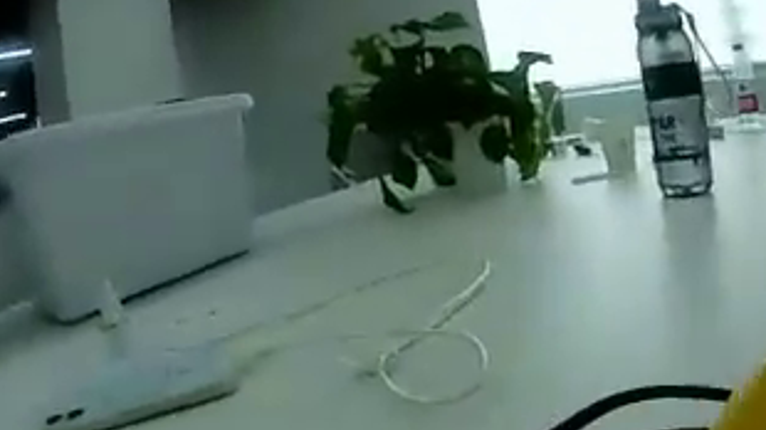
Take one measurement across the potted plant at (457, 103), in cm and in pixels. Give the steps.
True size ~ 34.3 cm
Edges: (329, 136), (528, 85)
Size in pixels = sqrt((528 - 329)**2 + (136 - 85)**2) = 205 px
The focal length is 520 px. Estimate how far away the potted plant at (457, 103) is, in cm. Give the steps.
Depth = focal length * true size / size in pixels = 520 * 34.3 / 205 = 87.0 cm
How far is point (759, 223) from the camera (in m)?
0.411
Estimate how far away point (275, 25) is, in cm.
321.6
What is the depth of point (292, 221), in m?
1.008
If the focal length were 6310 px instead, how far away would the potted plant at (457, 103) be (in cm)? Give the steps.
Depth = focal length * true size / size in pixels = 6310 * 34.3 / 205 = 1055.8 cm
